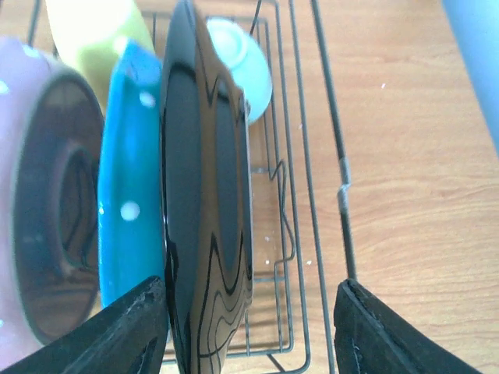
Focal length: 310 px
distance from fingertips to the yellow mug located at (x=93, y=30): 9 in
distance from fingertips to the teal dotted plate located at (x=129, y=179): 2 in
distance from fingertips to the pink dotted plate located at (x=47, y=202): 5 in
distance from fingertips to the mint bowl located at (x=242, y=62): 9 in
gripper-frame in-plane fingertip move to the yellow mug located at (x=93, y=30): 5 in to the left and 3 in up
